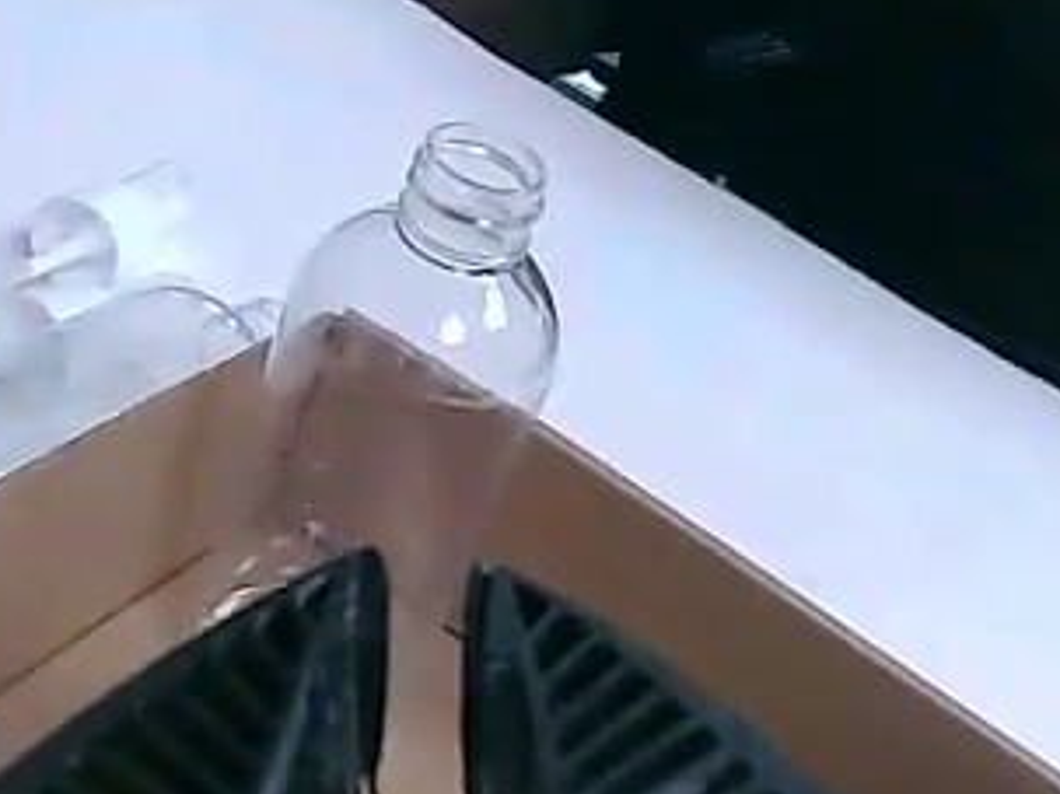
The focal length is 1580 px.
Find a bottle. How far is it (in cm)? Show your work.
Location: (411, 358)
Edge pixels: (272, 355), (535, 415)
Span in pixels = √((535 − 272)² + (415 − 355)²) = 270 px
Actual span ≈ 3.9 cm
Depth = focal length × actual span / span in pixels = 1580 × 3.9 / 270 = 22.8 cm
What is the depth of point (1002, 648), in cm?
36.3
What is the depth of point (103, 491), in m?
0.248
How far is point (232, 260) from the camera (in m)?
0.406
